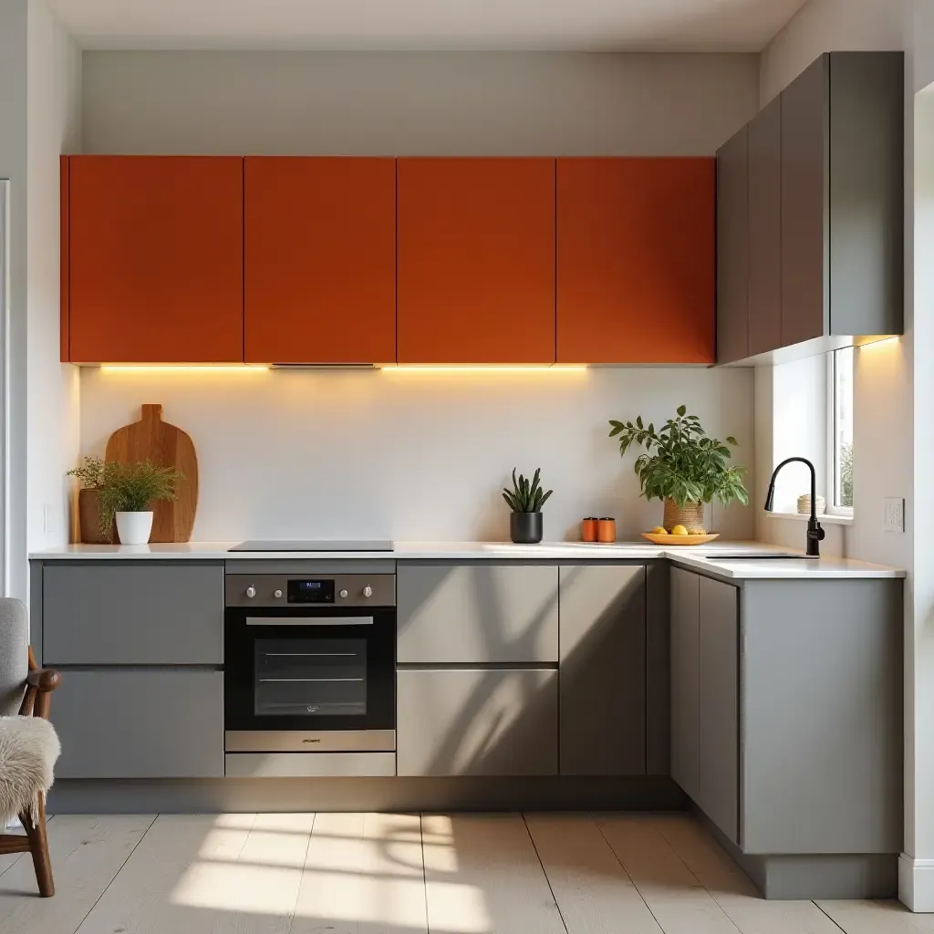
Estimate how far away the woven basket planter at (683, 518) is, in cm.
419.9
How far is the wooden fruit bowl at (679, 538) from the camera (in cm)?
409.4
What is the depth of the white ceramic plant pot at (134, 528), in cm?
406.2
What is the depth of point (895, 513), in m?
3.104
